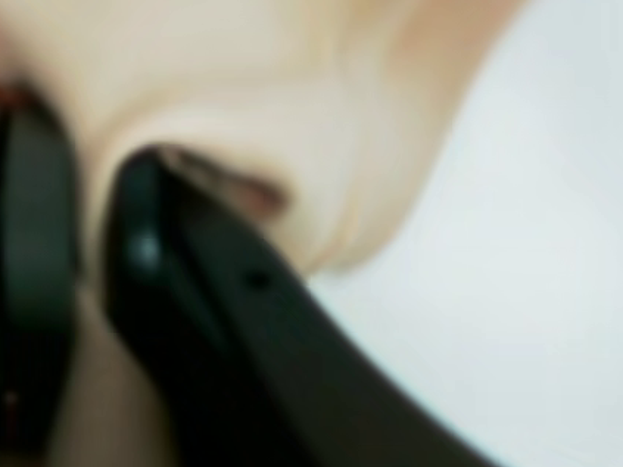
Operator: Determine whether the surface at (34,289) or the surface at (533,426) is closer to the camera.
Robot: surface at (34,289)
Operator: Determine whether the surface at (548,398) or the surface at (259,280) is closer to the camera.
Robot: surface at (259,280)
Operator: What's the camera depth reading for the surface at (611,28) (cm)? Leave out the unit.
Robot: 21.9
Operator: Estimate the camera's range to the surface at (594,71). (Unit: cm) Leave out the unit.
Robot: 21.9
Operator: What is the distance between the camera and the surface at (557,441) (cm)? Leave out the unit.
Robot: 23.1
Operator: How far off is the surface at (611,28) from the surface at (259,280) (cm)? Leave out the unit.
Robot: 16.1
